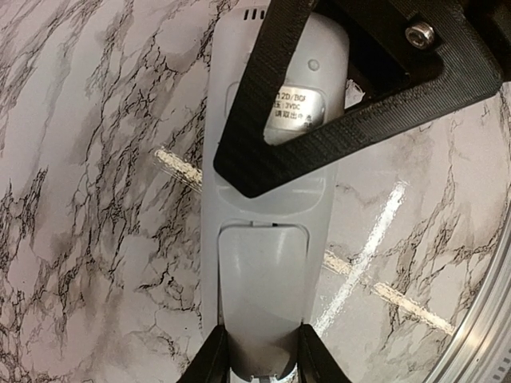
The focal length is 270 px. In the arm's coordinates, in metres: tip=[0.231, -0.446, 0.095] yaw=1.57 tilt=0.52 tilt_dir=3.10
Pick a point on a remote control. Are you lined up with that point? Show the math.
Remote control: pixel (263, 295)
Spot straight below the gripper: (263, 337)
Error right in the picture ≈ 0.001 m
Error up in the picture ≈ 0.021 m
Picture right, in the arm's axes = (cos(yaw), sin(yaw)) = (cos(1.57), sin(1.57)) = (0.001, 1.000)
Picture up, in the arm's axes = (-sin(yaw), cos(yaw)) = (-1.000, 0.001)
Move = error right · picture right + error up · picture up = 0.001 · (0.001, 1.000) + 0.021 · (-1.000, 0.001) = (-0.021, 0.001) m
Target = tip + move = (0.231, -0.446) + (-0.021, 0.001) = (0.210, -0.445) m
Length of the move = √((-0.021)² + 0.001²) = 0.021 m
Lined up (within 0.02 m)? 0.021 ≥ 0.02, so no
